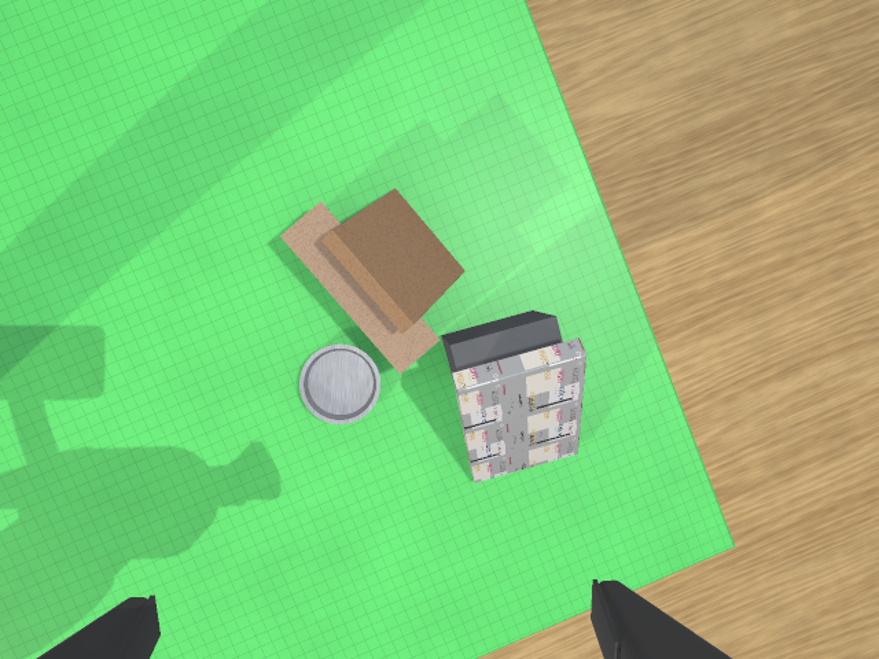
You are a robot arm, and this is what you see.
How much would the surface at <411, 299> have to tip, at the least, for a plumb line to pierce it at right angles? 54 deg
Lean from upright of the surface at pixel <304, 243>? 90 deg
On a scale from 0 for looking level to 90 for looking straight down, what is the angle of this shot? 84 deg
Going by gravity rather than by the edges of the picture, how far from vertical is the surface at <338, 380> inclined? 90 deg
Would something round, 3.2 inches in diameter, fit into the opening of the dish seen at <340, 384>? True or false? false
